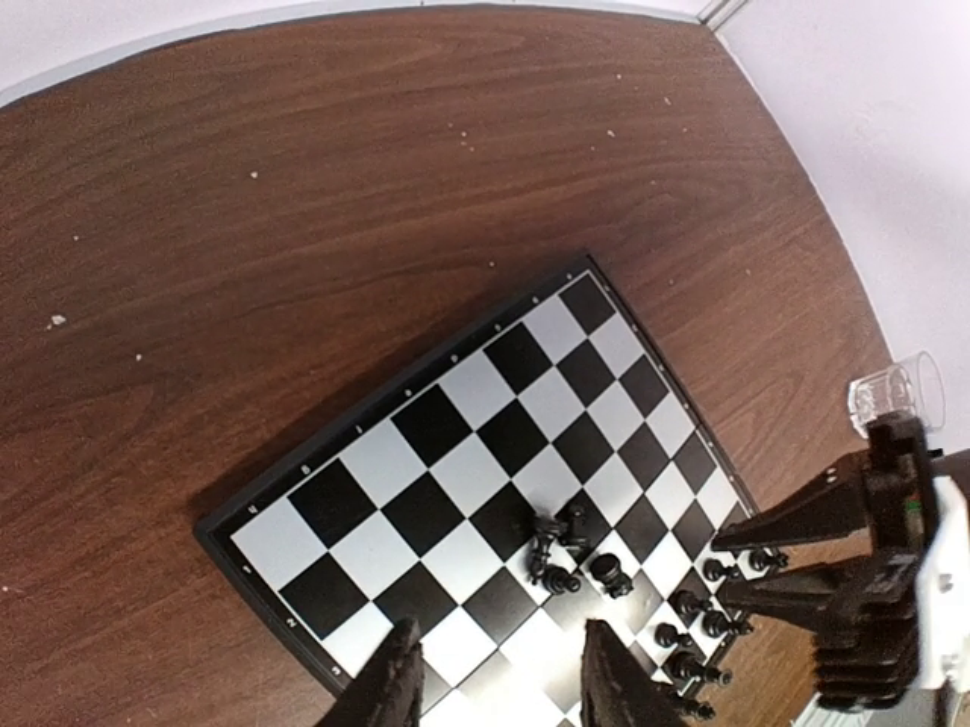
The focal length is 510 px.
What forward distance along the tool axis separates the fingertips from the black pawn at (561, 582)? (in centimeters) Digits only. 12.1
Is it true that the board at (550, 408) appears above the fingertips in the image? yes
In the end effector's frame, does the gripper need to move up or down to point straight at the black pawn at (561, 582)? down
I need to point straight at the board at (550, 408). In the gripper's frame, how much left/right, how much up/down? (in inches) 1.0 to the right, 1.8 down
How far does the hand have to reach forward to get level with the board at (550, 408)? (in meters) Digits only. 0.188
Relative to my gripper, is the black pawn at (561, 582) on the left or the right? right
